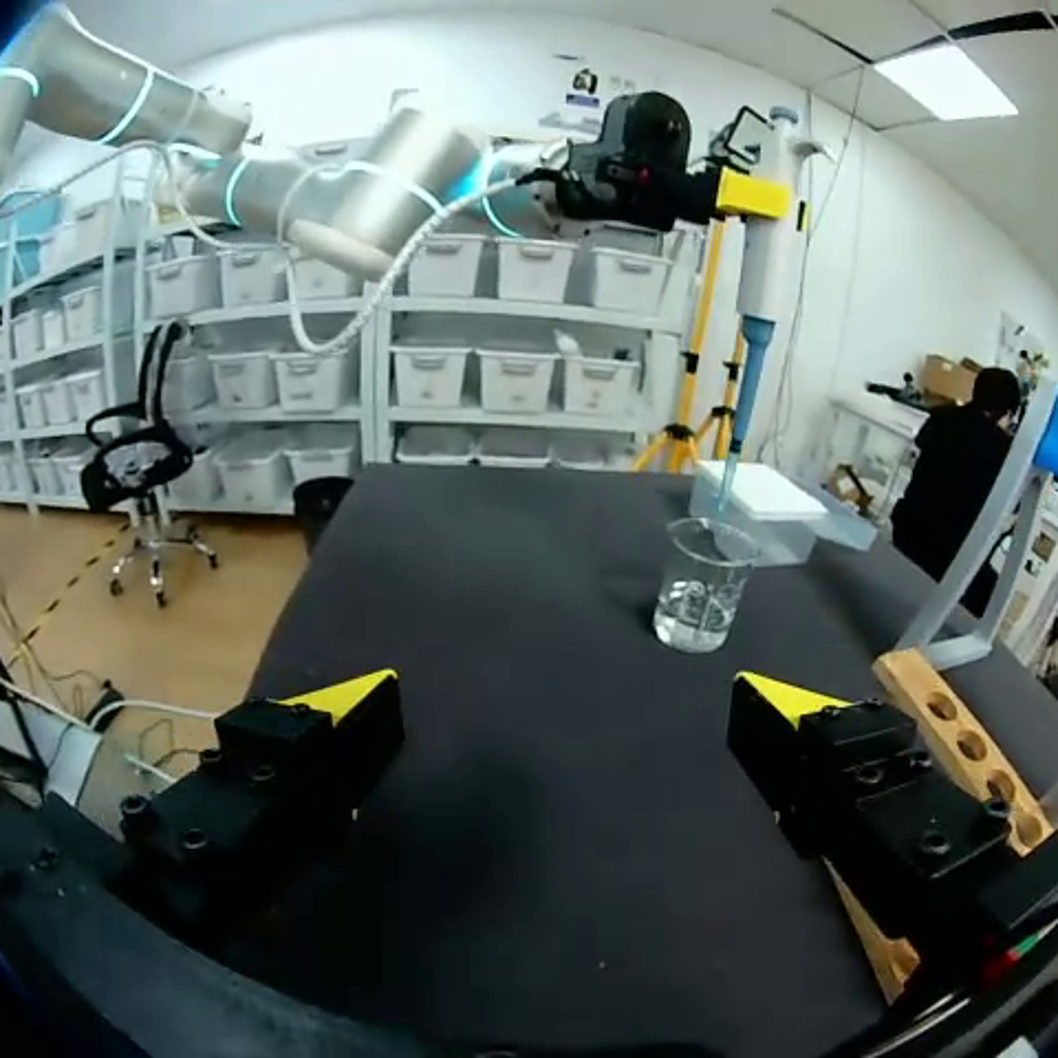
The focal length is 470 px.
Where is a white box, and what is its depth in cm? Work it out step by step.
Location: (512, 375)
Edge pixels: (482, 380), (550, 383)
Span in pixels = sqrt((550 - 482)**2 + (383 - 380)**2) = 68 px
Physical span ~ 24.8 cm
Depth = focal length * physical span / span in pixels = 470 * 24.8 / 68 = 171.4 cm
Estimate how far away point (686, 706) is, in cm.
27.6
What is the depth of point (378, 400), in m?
1.606
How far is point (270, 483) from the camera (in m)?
1.614
